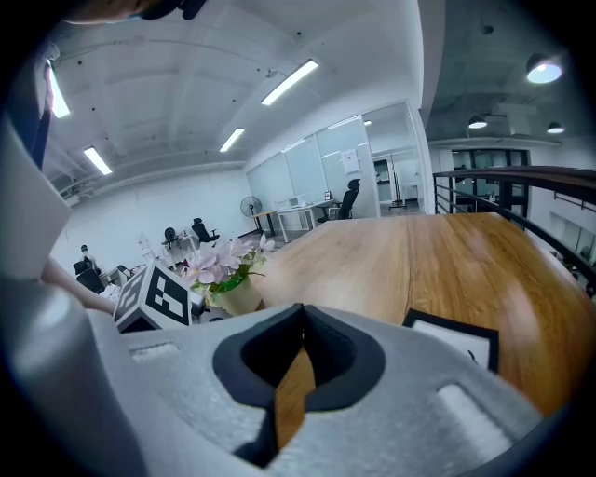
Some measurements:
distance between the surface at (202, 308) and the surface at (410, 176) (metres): 5.32
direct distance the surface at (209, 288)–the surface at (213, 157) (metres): 5.65
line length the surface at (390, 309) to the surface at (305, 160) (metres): 3.69
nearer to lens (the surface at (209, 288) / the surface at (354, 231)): surface at (209, 288)
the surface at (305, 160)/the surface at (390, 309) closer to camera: surface at (390, 309)
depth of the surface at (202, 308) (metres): 0.14
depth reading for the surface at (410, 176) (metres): 3.58
